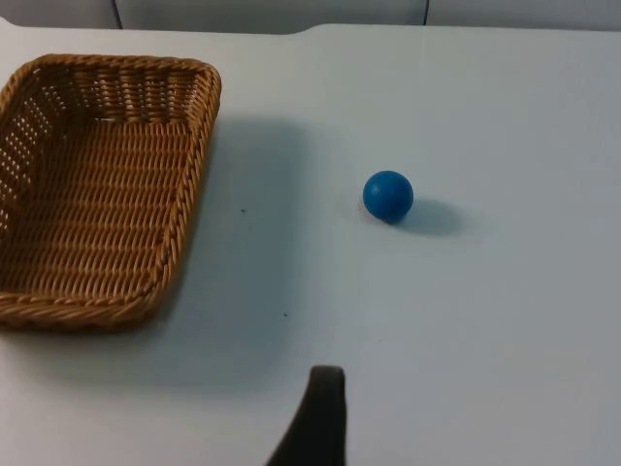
1. Wider than 3 in? I mean the ball. Reply YES or NO.
NO
2. How far is the basket from where the picture was taken? No need to be exact.
Approximately 19 in.
